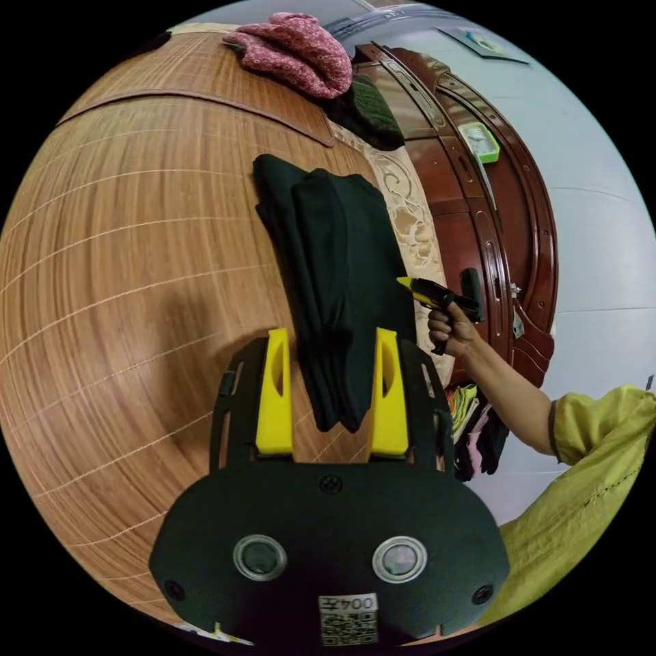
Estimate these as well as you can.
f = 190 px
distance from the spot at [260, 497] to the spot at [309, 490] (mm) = 14
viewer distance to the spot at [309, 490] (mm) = 44
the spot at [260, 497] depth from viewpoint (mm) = 41
